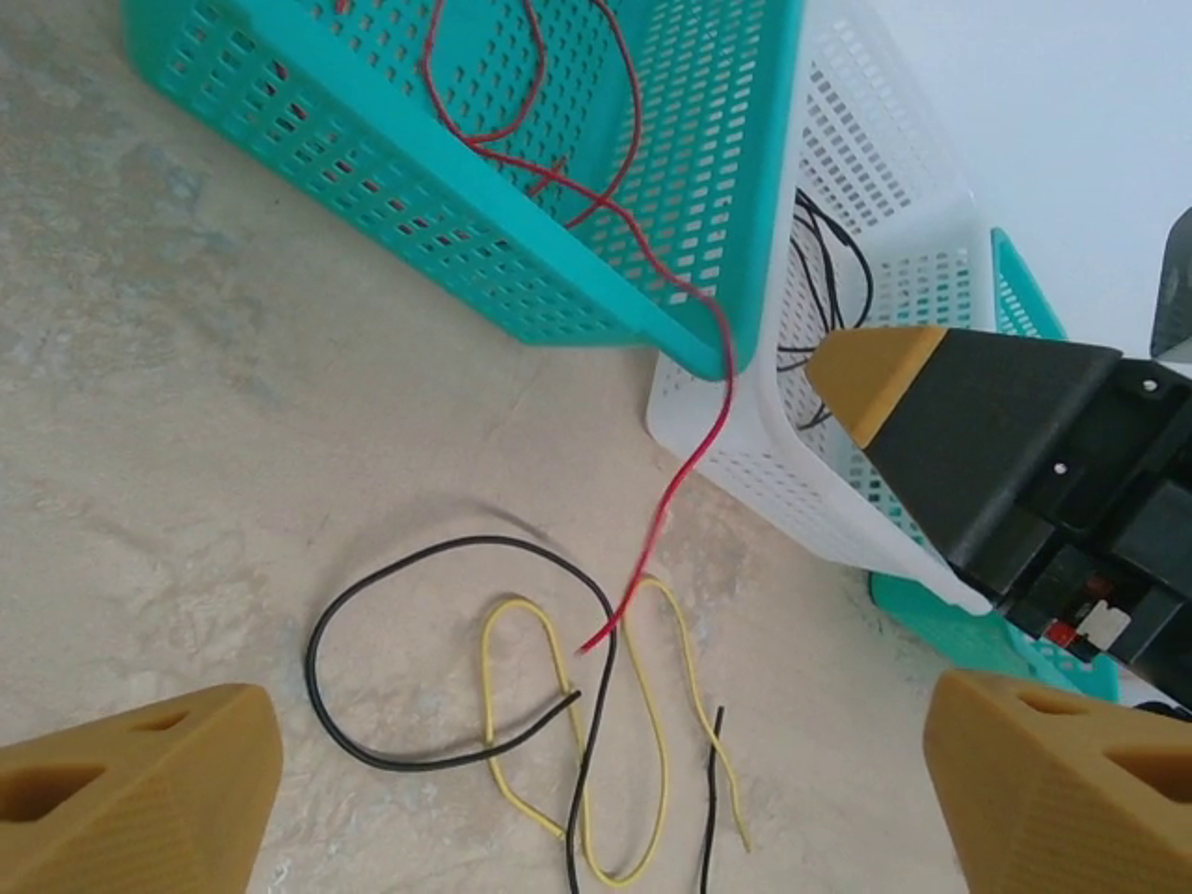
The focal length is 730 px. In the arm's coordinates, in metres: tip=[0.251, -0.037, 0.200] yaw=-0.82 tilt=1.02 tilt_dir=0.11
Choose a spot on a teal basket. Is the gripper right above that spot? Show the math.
Teal basket: pixel (341, 69)
Where the gripper would land: (167, 675)
Offset right in the image: about -0.014 m (as if seen from straight overhead; perspective puts the point's pixel right of the landing spot)
Offset up in the image: about 0.147 m
Image right, in the arm's axes = (cos(yaw), sin(yaw)) = (cos(-0.82), sin(-0.82)) = (0.682, -0.731)
Image up, in the arm's axes = (-sin(yaw), cos(yaw)) = (0.731, 0.682)
Move = offset right * image right + offset up * image up = -0.014 * (0.682, -0.731) + 0.147 * (0.731, 0.682) = (0.098, 0.110) m
Goal = tip + move = (0.251, -0.037) + (0.098, 0.110) = (0.349, 0.073) m
Length of the move = sqrt(0.098^2 + 0.110^2) = 0.147 m
Lined up (within 0.02 m)? 0.147 >= 0.02, so no
